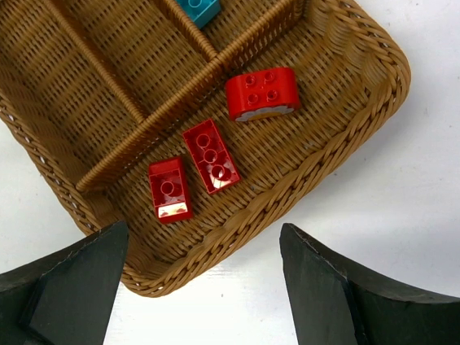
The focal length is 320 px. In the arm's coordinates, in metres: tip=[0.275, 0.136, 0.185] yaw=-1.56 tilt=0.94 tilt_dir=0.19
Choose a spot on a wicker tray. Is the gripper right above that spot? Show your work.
Wicker tray: at (78, 71)
Where the gripper would land: (242, 219)
Error right in the picture ≈ -0.184 m
Error up in the picture ≈ 0.157 m
Picture right, in the arm's axes = (cos(yaw), sin(yaw)) = (cos(-1.56), sin(-1.56)) = (0.011, -1.000)
Picture up, in the arm's axes = (-sin(yaw), cos(yaw)) = (1.000, 0.011)
Move = error right * picture right + error up * picture up = -0.184 * (0.011, -1.000) + 0.157 * (1.000, 0.011) = (0.155, 0.186) m
Goal = tip + move = (0.275, 0.136) + (0.155, 0.186) = (0.430, 0.322) m
Length of the move = sqrt(0.155^2 + 0.186^2) = 0.242 m
Lined up (within 0.02 m)? 0.242 >= 0.02, so no
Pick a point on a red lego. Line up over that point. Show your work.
Red lego: at (266, 93)
Where the gripper would land: (242, 219)
Error right in the picture ≈ 0.020 m
Error up in the picture ≈ 0.105 m
Picture right, in the arm's axes = (cos(yaw), sin(yaw)) = (cos(-1.56), sin(-1.56)) = (0.011, -1.000)
Picture up, in the arm's axes = (-sin(yaw), cos(yaw)) = (1.000, 0.011)
Move = error right * picture right + error up * picture up = 0.020 * (0.011, -1.000) + 0.105 * (1.000, 0.011) = (0.105, -0.019) m
Goal = tip + move = (0.275, 0.136) + (0.105, -0.019) = (0.380, 0.117) m
Length of the move = sqrt(0.105^2 + (-0.019)^2) = 0.107 m
Lined up already (within 0.02 m)? 0.107 >= 0.02, so no
